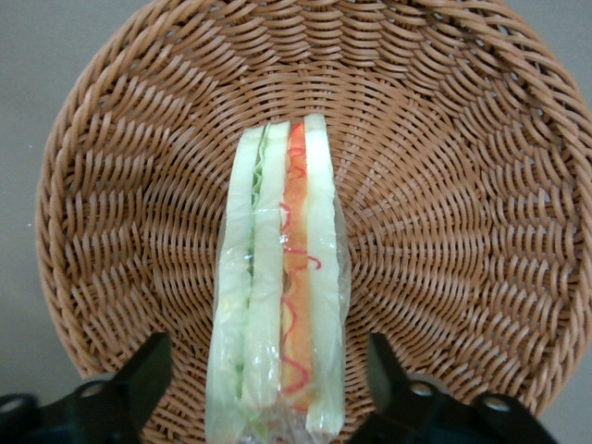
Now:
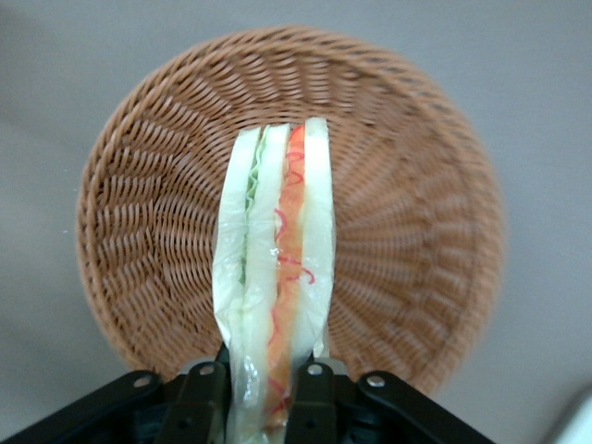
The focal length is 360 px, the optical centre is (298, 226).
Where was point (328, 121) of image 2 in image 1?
[373, 91]
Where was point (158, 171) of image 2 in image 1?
[150, 149]
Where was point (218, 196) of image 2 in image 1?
[226, 184]
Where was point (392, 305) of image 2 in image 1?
[443, 330]
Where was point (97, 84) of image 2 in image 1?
[73, 37]
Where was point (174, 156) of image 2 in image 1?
[171, 131]
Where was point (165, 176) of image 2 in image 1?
[158, 156]
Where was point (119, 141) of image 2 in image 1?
[97, 104]
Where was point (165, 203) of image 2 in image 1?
[158, 191]
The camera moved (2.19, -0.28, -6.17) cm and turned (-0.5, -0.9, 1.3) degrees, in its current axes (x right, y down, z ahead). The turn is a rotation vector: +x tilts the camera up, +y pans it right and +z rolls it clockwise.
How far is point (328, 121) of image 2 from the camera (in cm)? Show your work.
In image 1: (373, 91)
Lens distortion: small
Without the rotation = (373, 91) rotated by (0.5, 0.9, -1.3) degrees = (376, 85)
Parallax in x = 376 - 328 = 48 px
Pixels from centre = 376 - 298 = 78 px
Depth = (focal length × move right - pixels from centre × move ahead) / parallax = (360 × 2.19 - 78 × (-6.17)) / 48 = (788.4 - (-481.26)) / 48 = 1269.66 / 48 = 26.5 cm
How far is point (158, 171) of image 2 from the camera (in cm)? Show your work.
In image 1: (150, 149)
Lens distortion: small
Without the rotation = (150, 149) rotated by (0.5, 0.9, -1.3) degrees = (155, 150)
Parallax in y = 150 - 171 = -21 px
Pixels from centre = 150 - 226 = -76 px
Depth = (focal length × move down - pixels from centre × move ahead) / parallax = (360 × (-0.28) - (-76) × (-6.17)) / (-21) = (-100.8 - 468.92) / (-21) = -569.72 / (-21) = 27.1 cm
